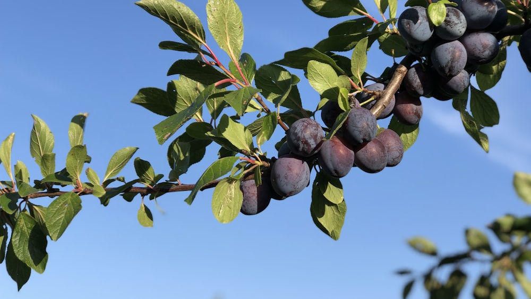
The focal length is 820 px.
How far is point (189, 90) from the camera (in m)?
0.830
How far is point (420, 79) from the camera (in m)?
0.803
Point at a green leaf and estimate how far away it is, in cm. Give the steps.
Location: (306, 57)
Endpoints: (273, 62), (344, 71)
Size in pixels = sqrt((344 - 273)^2 + (71 - 62)^2) = 72 px
Physical size ≈ 6.7 cm
Depth = focal length * physical size / size in pixels = 820 * 6.7 / 72 = 76.3 cm
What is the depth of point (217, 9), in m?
0.765
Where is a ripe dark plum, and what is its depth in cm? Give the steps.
Location: (289, 175)
Endpoints: (280, 195), (298, 156)
Size in pixels = sqrt((298 - 280)^2 + (195 - 156)^2) = 43 px
Physical size ≈ 3.9 cm
Depth = focal length * physical size / size in pixels = 820 * 3.9 / 43 = 74.4 cm
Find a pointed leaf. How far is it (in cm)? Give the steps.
Location: (181, 116)
Endpoints: (156, 138), (215, 87)
Size in pixels = sqrt((215 - 156)^2 + (138 - 87)^2) = 78 px
Physical size ≈ 6.7 cm
Depth = focal length * physical size / size in pixels = 820 * 6.7 / 78 = 70.4 cm
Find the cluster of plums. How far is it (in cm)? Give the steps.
Location: (323, 155)
Endpoints: (242, 190), (390, 129)
Size in pixels = sqrt((390 - 242)^2 + (190 - 129)^2) = 160 px
Physical size ≈ 14.5 cm
Depth = focal length * physical size / size in pixels = 820 * 14.5 / 160 = 74.3 cm
